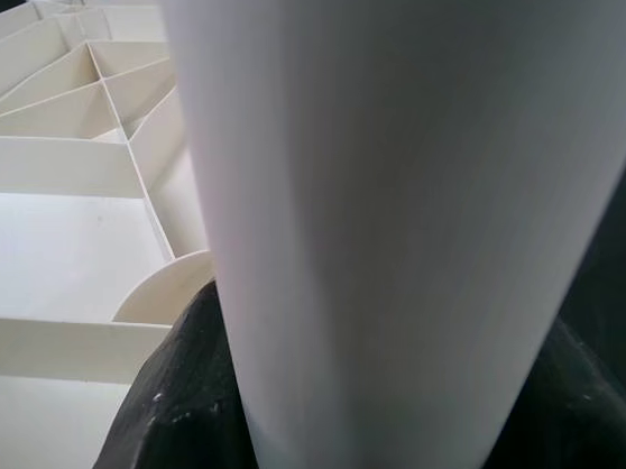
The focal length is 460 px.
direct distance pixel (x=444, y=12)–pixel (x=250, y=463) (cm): 6.0
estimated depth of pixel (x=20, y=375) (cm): 15.3
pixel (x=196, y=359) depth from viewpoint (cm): 6.1
